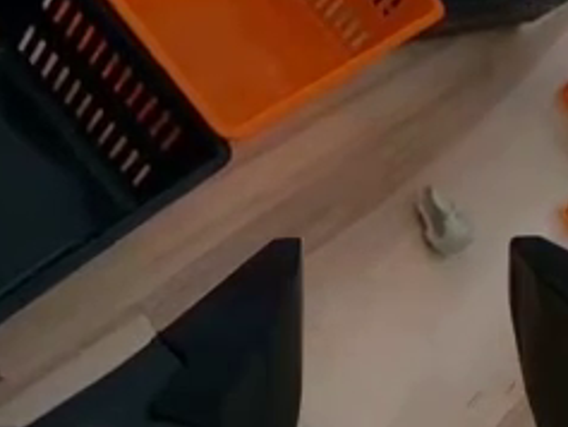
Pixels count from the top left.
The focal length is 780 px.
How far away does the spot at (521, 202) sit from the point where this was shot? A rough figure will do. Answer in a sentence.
Seen from the camera, the spot at (521, 202) lies at a depth of 41 cm.
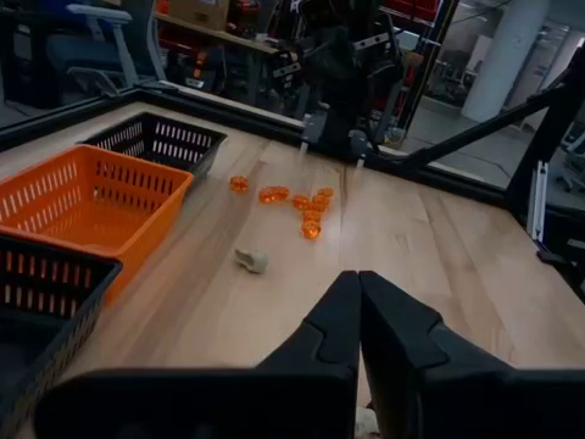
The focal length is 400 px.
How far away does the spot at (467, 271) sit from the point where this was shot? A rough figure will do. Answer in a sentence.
Seen from the camera, the spot at (467, 271) lies at a depth of 48 cm.
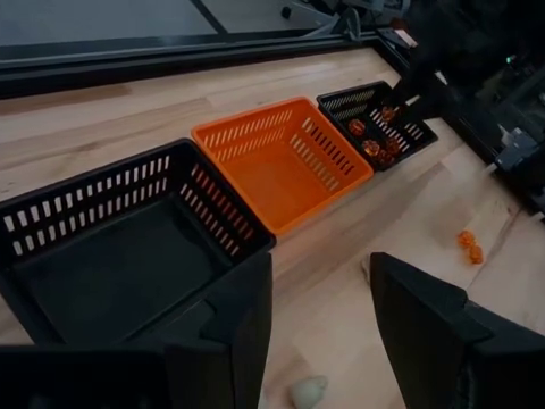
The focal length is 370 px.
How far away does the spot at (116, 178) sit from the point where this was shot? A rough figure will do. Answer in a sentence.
Seen from the camera, the spot at (116, 178) lies at a depth of 27 cm.
